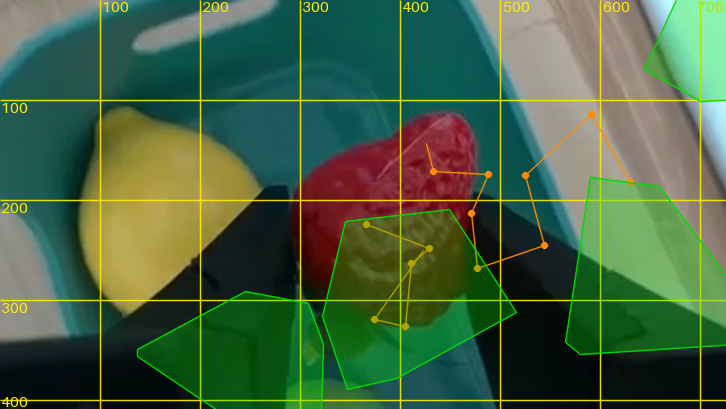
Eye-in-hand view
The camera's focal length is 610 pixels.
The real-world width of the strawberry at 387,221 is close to 1.1 inches.
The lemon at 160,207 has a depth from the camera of 5.1 inches.
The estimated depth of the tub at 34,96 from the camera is 4.7 inches.
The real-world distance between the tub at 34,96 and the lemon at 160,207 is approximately 1.3 inches.
